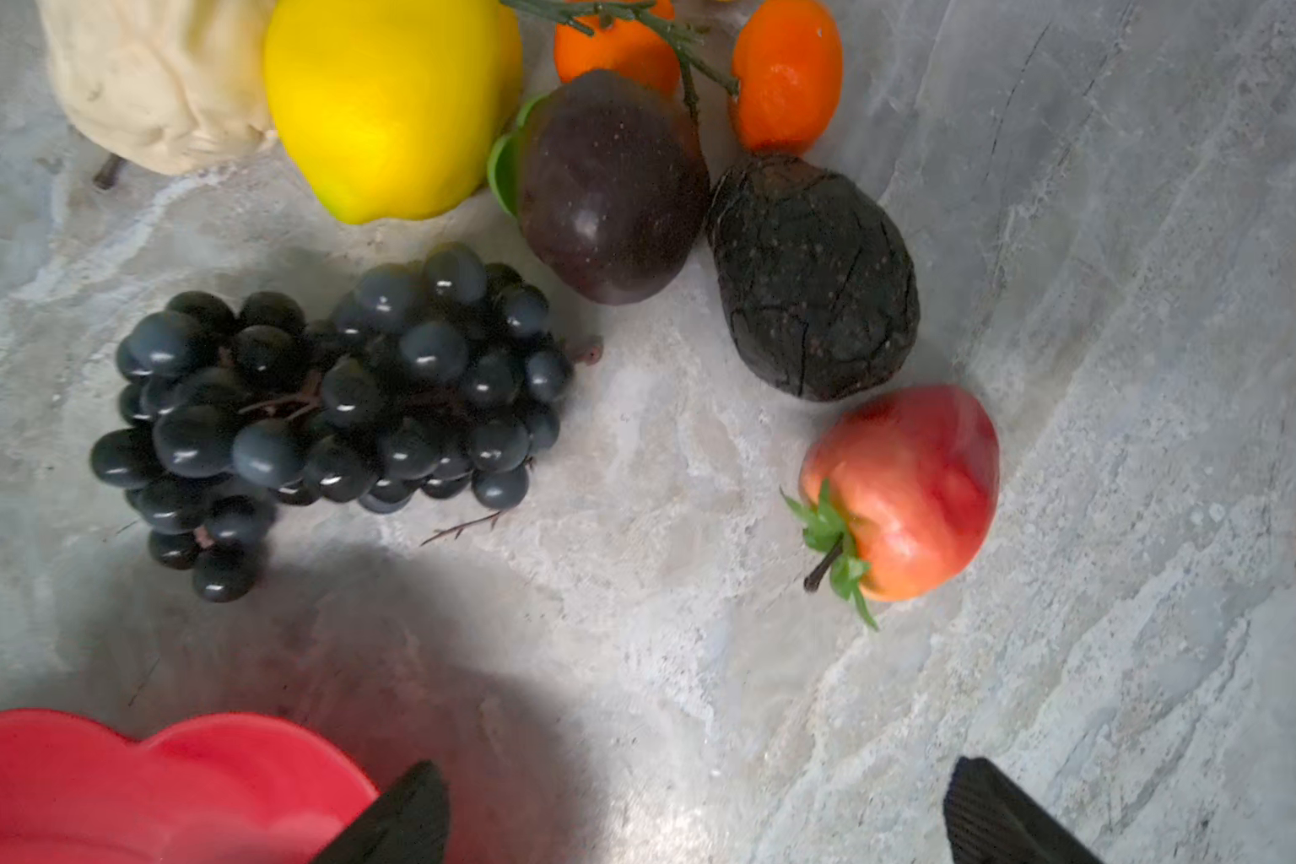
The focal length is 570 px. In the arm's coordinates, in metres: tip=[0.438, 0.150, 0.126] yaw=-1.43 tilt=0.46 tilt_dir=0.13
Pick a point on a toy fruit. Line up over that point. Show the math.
Toy fruit: at (901, 472)
Going straight down, the gripper lands at: (688, 611)
Error right in the image: about 0.062 m
Error up in the image: about 0.050 m
Image right, in the arm's axes = (cos(yaw), sin(yaw)) = (cos(-1.43), sin(-1.43)) = (0.140, -0.990)
Image up, in the arm's axes = (-sin(yaw), cos(yaw)) = (0.990, 0.140)
Move = error right * image right + error up * image up = 0.062 * (0.140, -0.990) + 0.050 * (0.990, 0.140) = (0.058, -0.054) m
Goal = tip + move = (0.438, 0.150) + (0.058, -0.054) = (0.496, 0.096) m
Length of the move = sqrt(0.058^2 + (-0.054)^2) = 0.079 m
Lined up before the move (within 0.02 m)? 0.079 >= 0.02, so no
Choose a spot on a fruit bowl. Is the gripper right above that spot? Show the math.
Fruit bowl: at (68, 851)
Going straight down, the gripper lands at: (688, 611)
Error right in the image: about -0.226 m
Error up in the image: about -0.082 m
Image right, in the arm's axes = (cos(yaw), sin(yaw)) = (cos(-1.43), sin(-1.43)) = (0.140, -0.990)
Image up, in the arm's axes = (-sin(yaw), cos(yaw)) = (0.990, 0.140)
Move = error right * image right + error up * image up = -0.226 * (0.140, -0.990) + (-0.082) * (0.990, 0.140) = (-0.113, 0.212) m
Goal = tip + move = (0.438, 0.150) + (-0.113, 0.212) = (0.325, 0.362) m
Length of the move = sqrt((-0.113)^2 + 0.212^2) = 0.240 m
Lined up (within 0.02 m)? 0.240 >= 0.02, so no
